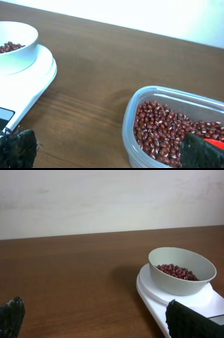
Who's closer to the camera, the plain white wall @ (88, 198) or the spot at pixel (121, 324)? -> The spot at pixel (121, 324) is in front.
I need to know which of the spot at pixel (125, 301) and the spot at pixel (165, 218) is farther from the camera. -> The spot at pixel (165, 218) is further away.
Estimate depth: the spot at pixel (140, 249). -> It's 52.1 centimetres away.
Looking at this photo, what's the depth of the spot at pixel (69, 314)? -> 28.1 centimetres from the camera.
